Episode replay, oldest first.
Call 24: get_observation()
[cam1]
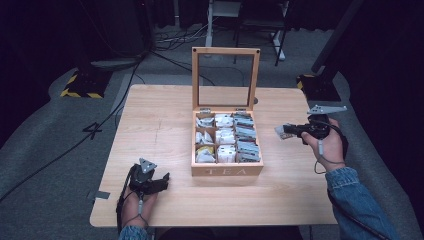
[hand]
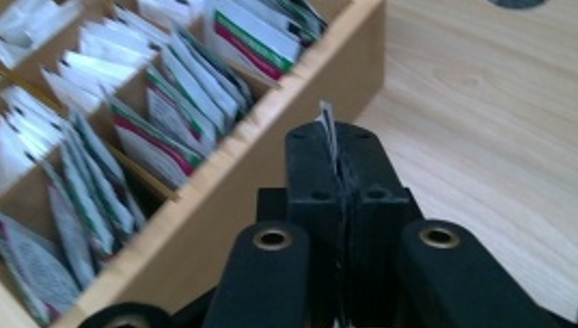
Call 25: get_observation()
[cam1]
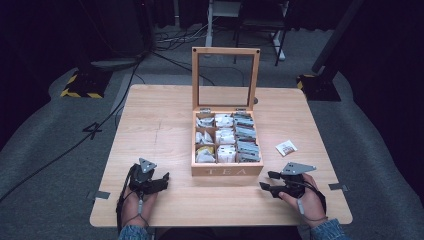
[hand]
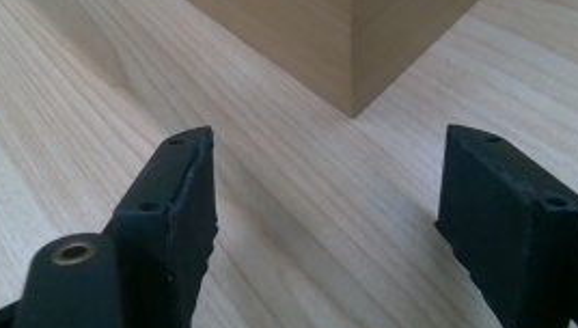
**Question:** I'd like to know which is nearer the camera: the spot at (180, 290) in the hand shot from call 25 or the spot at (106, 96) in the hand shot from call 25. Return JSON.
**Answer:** {"answer": "spot at (180, 290) in the hand shot from call 25"}

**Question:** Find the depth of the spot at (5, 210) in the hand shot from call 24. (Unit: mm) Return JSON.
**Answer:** {"answer_mm": 213}

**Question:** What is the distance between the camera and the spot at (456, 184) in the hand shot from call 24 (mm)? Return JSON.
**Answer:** {"answer_mm": 262}

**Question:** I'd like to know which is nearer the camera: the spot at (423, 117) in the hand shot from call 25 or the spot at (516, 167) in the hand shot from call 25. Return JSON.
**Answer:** {"answer": "spot at (516, 167) in the hand shot from call 25"}

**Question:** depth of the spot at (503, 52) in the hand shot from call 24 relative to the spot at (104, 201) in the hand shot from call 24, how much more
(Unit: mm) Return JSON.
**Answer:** {"answer_mm": 114}

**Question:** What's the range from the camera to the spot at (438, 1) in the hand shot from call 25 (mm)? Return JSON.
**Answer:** {"answer_mm": 122}

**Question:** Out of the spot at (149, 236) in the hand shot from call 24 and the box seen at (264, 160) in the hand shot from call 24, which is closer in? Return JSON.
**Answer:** {"answer": "spot at (149, 236) in the hand shot from call 24"}

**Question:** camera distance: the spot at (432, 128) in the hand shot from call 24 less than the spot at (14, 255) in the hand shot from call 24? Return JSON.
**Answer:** {"answer": false}

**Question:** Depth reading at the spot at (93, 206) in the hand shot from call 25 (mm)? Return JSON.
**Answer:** {"answer_mm": 125}

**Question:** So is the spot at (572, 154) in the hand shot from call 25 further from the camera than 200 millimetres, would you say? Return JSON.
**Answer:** {"answer": false}

